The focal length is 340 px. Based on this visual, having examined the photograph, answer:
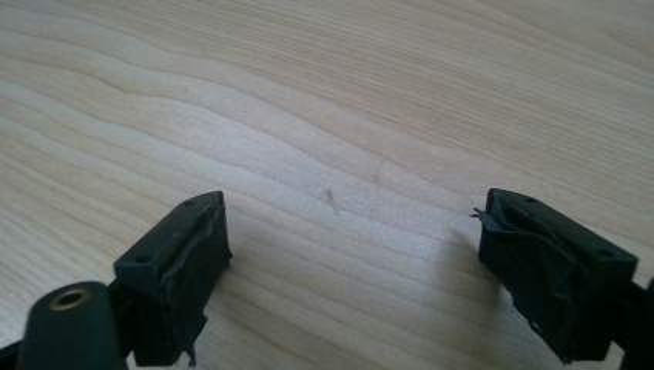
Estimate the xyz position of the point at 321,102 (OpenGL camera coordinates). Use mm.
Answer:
(-2, 33, -133)

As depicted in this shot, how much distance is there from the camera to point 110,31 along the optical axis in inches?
6.04

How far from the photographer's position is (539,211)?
7.5 cm

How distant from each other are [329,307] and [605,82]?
14.6 centimetres

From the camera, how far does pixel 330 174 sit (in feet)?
0.385

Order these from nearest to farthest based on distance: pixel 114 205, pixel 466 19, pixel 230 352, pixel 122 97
pixel 230 352 → pixel 114 205 → pixel 122 97 → pixel 466 19

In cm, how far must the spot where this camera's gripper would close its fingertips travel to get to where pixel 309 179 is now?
1.7

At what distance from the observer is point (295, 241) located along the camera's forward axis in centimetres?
10.5

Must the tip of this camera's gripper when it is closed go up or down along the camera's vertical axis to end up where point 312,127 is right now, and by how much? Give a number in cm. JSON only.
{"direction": "up", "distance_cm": 2.8}

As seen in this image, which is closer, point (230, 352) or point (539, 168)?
point (230, 352)

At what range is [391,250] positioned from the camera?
4.10 inches

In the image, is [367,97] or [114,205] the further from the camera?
[367,97]

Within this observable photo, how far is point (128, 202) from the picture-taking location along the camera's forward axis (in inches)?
4.35

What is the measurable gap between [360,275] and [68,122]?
12.3 centimetres

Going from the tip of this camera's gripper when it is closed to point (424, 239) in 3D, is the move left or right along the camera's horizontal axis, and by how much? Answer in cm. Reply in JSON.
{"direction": "right", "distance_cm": 2.2}

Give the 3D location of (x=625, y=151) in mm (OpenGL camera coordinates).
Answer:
(111, 12, -123)

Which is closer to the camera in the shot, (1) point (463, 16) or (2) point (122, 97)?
(2) point (122, 97)

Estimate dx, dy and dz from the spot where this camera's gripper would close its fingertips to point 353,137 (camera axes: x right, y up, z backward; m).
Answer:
(0.001, 0.024, -0.013)

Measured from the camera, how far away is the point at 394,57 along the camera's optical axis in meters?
0.146

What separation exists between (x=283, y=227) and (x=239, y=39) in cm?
9.4

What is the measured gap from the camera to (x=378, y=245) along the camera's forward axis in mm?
105

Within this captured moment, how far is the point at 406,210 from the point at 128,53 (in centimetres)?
13.6

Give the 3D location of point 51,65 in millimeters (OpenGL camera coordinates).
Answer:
(-118, 51, -142)

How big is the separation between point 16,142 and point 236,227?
3.57 inches

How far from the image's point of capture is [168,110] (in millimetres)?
130

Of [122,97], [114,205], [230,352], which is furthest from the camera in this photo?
[122,97]
